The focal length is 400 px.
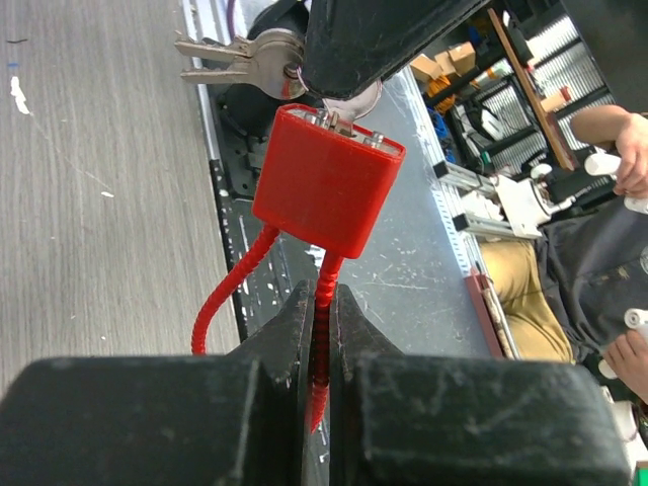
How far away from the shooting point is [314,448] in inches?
13.76

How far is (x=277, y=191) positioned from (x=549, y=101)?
3.02 meters

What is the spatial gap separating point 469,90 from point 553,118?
4.270 ft

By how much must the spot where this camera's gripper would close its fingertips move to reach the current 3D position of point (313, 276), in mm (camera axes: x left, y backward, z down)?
(10, -278, 18)

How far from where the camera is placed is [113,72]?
353 millimetres

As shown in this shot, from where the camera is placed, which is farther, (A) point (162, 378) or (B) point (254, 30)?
(B) point (254, 30)

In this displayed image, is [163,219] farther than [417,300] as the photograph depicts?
No

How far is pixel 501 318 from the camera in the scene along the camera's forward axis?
2.158 feet

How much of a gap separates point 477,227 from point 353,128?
0.74m

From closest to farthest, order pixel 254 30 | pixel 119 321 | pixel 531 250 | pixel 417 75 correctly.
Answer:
pixel 119 321, pixel 254 30, pixel 531 250, pixel 417 75

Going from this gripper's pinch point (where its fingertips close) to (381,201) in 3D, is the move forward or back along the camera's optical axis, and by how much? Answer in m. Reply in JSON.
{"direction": "back", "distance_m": 0.051}

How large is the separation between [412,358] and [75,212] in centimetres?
31.5

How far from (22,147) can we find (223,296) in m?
0.24

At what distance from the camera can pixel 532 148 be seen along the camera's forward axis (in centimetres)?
352.6

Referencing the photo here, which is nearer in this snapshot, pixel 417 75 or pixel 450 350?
pixel 450 350

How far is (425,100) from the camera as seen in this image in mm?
3418

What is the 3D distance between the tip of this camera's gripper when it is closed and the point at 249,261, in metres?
0.03

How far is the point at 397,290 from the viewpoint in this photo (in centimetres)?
53.4

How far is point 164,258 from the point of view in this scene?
0.32 metres

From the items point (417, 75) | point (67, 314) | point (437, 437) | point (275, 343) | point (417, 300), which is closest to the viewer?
point (437, 437)

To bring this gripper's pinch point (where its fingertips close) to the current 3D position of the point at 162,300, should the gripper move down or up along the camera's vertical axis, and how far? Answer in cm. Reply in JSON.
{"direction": "down", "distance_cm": 2.6}

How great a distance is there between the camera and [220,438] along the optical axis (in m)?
0.03

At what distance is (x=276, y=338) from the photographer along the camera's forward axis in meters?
0.09

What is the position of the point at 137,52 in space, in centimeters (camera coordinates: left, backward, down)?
(18.1, -38.0, -18.6)

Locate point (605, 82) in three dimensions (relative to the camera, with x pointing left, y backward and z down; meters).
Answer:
(-2.261, -3.153, -1.302)

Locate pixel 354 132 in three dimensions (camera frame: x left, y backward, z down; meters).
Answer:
(-0.008, -0.098, -0.028)

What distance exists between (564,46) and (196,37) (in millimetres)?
4001
